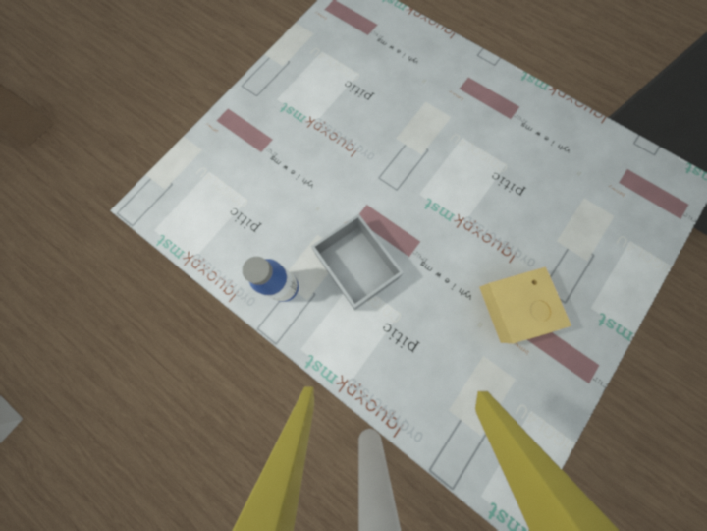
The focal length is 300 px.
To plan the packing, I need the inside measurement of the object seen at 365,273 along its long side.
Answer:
3.8 in
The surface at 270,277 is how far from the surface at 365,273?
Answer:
6.3 in
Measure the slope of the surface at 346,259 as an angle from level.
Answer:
0 degrees
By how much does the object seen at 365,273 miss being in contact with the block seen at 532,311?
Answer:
4.7 in
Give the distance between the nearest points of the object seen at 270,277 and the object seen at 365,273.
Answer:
1.7 in
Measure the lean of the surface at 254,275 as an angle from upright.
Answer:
90 degrees
